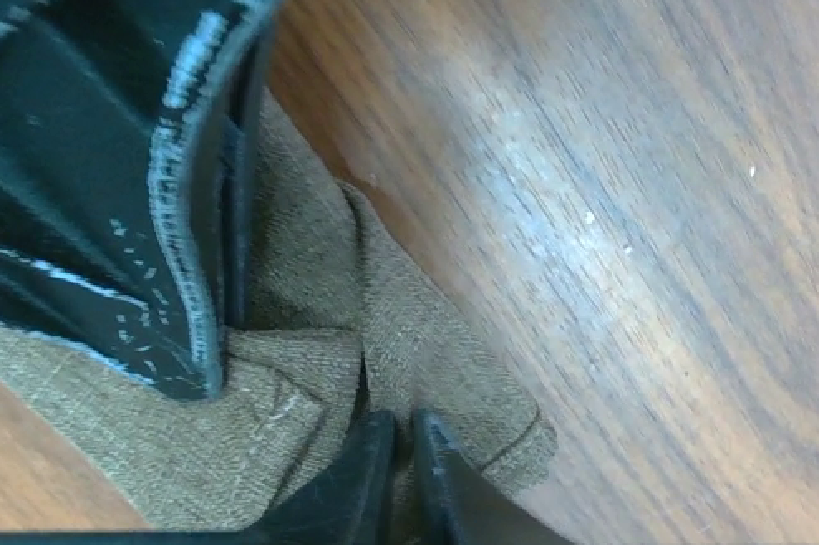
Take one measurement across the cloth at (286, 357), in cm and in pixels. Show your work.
Actual size ≈ 8.7 cm
Opposite edges: (124, 493), (408, 256)
Size in pixels = √((408 − 124)² + (493 − 256)²) = 370 px
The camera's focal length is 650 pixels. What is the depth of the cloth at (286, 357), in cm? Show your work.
Distance = focal length × actual size ÷ size in pixels = 650 × 8.7 ÷ 370 = 15.3 cm
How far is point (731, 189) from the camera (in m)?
0.15
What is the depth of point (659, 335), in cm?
15.7
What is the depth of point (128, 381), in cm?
14.3
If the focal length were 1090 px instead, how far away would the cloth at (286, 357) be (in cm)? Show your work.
Distance = focal length × actual size ÷ size in pixels = 1090 × 8.7 ÷ 370 = 25.6 cm
